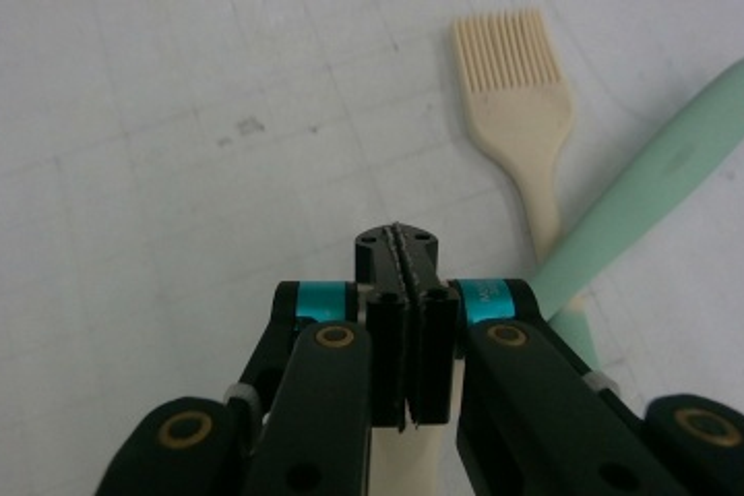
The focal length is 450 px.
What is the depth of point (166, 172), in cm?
14.3
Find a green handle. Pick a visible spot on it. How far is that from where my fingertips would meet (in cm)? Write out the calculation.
Where the fingertips would meet: at (381, 273), depth ≈ 11.2 cm
Green handle: at (699, 137), depth ≈ 12.0 cm
Ahead = object depth - fingertip depth = 12.0 - 11.2 = 0.8 cm
Right of the fingertips ≈ 8.7 cm
Down from the fingertips ≈ -3.6 cm
Straight-line distance = √(ahead² + right² + down²) = √(0.8² + 8.7² + (-3.6)²) = 9.4 cm
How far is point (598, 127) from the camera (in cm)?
14.1
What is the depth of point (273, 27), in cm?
15.4
